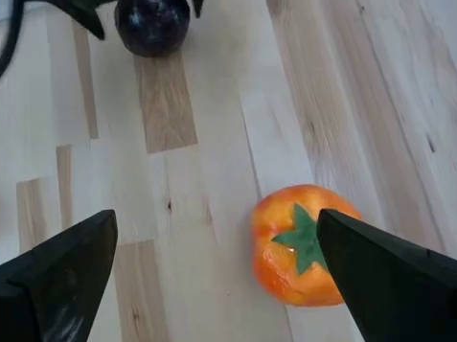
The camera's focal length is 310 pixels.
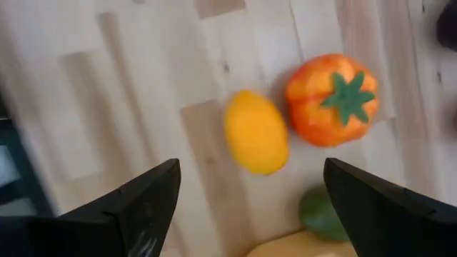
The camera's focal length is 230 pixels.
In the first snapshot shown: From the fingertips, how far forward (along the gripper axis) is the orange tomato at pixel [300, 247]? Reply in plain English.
The gripper's remaining advance to be level with the orange tomato at pixel [300, 247] is 6.2 centimetres.
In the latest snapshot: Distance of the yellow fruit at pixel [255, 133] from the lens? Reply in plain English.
Measured from the camera, the yellow fruit at pixel [255, 133] is 18.7 centimetres away.
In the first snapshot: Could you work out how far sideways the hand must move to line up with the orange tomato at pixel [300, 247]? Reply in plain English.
Compared with the fingertips, the orange tomato at pixel [300, 247] sits off to the side by 5.6 centimetres right.
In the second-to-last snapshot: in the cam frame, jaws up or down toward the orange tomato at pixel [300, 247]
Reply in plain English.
In image space, the end effector points at the orange tomato at pixel [300, 247] after moving down.
